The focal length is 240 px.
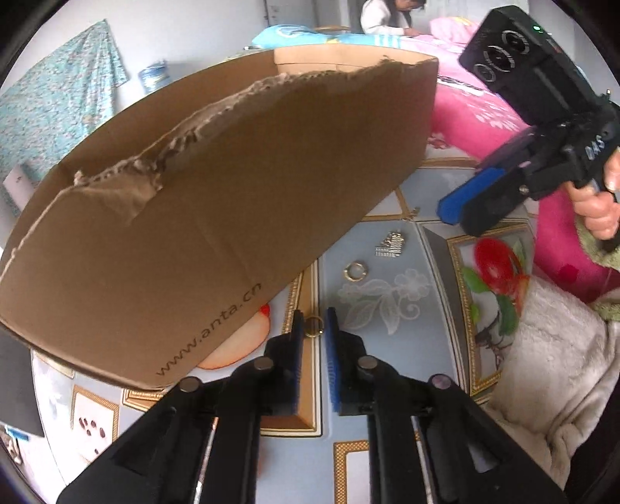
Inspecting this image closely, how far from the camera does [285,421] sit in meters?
0.10

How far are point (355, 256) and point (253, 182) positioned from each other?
0.297ft

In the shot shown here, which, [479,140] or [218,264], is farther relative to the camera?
[479,140]

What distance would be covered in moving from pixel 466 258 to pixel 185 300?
0.551 ft

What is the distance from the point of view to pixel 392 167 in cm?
15.6

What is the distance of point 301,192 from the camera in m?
0.10

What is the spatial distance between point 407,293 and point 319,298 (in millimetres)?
52

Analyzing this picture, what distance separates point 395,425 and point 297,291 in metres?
0.10

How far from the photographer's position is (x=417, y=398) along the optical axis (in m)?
0.06

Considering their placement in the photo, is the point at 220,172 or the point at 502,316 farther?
the point at 502,316

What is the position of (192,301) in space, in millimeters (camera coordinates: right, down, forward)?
(-48, 16, 89)

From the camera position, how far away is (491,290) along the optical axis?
0.12 meters

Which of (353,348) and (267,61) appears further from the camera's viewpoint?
(267,61)

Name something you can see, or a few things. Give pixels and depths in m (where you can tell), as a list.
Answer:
- floral patterned tabletop [387, 302]: 0.130 m
- fluffy white blanket [550, 368]
- open torn cardboard box [217, 216]: 0.075 m
- small gold ring [313, 325]
- person [391, 15]
- thicker gold ring [355, 270]

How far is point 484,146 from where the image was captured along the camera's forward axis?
24.3 centimetres

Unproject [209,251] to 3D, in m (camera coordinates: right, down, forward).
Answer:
(-0.037, -0.004, 0.081)

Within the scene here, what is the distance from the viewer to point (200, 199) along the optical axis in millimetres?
66

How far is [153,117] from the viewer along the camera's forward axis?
17.6 centimetres
